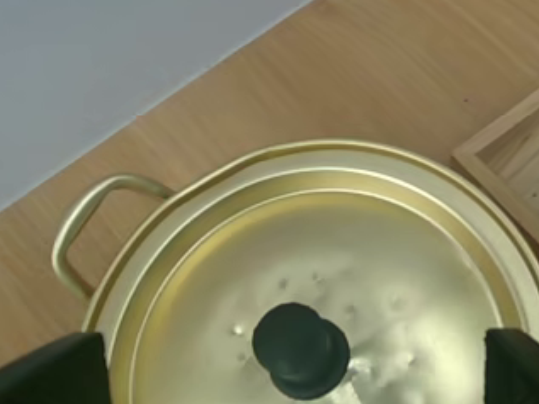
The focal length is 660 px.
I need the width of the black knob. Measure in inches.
Just about 0.9 inches.

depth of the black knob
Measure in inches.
The camera is 7.9 inches from the black knob.

